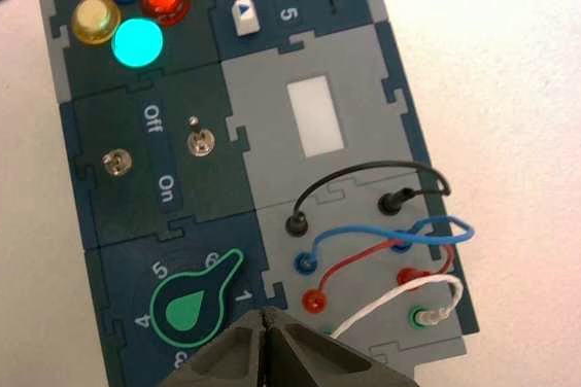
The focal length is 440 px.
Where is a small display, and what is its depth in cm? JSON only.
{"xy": [315, 115], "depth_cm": 27.0}
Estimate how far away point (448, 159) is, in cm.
34.7
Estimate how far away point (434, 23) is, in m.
0.36
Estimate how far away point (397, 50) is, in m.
0.27
